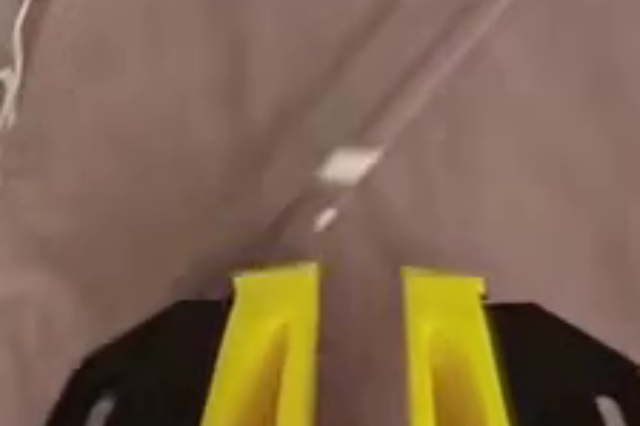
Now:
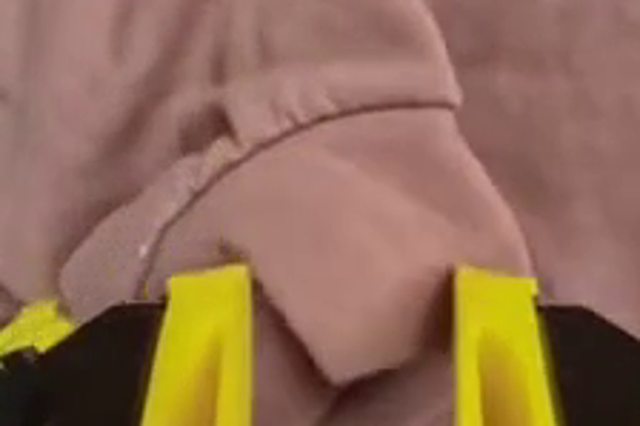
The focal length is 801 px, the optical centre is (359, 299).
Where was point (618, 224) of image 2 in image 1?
[131, 268]
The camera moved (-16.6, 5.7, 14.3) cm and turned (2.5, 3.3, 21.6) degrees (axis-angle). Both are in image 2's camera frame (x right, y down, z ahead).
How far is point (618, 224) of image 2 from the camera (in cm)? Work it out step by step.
Same point in image 1: (131, 268)
Lens distortion: too large to triangulate
Depth by eye ≈ 17.5 cm
